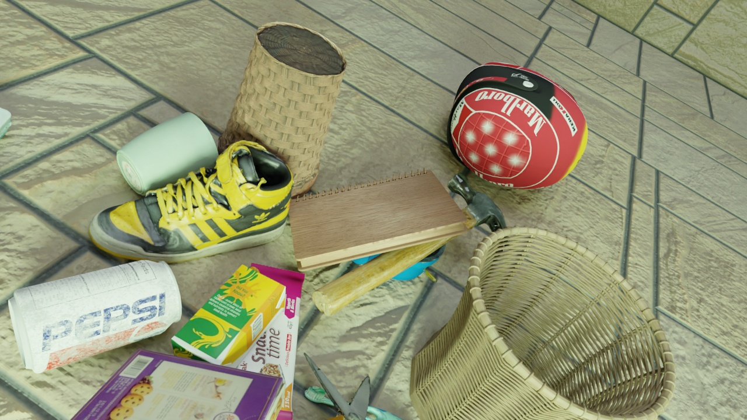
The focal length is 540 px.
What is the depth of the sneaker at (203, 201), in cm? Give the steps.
Edge pixels: (109, 254), (286, 164)
Actual size across the line of sight ~ 23.5 cm
Size in the image = sqrt((286 - 109)**2 + (254 - 164)**2) = 199 px
Depth = focal length * actual size / size in the image = 540 * 23.5 / 199 = 63.8 cm
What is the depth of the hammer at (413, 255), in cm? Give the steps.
Edge pixels: (312, 298), (496, 205)
Actual size across the line of sight ~ 26.8 cm
Size in the image = sqrt((496 - 312)**2 + (298 - 205)**2) = 206 px
Depth = focal length * actual size / size in the image = 540 * 26.8 / 206 = 70.3 cm
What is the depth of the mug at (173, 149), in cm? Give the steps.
Edge pixels: (121, 174), (212, 135)
Actual size across the line of sight ~ 12.8 cm
Size in the image = sqrt((212 - 121)**2 + (174 - 135)**2) = 99 px
Depth = focal length * actual size / size in the image = 540 * 12.8 / 99 = 69.8 cm
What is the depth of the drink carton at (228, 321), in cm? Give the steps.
Edge pixels: (272, 279), (196, 359)
Actual size across the line of sight ~ 11.9 cm
Size in the image = sqrt((272 - 196)**2 + (359 - 279)**2) = 110 px
Depth = focal length * actual size / size in the image = 540 * 11.9 / 110 = 58.4 cm
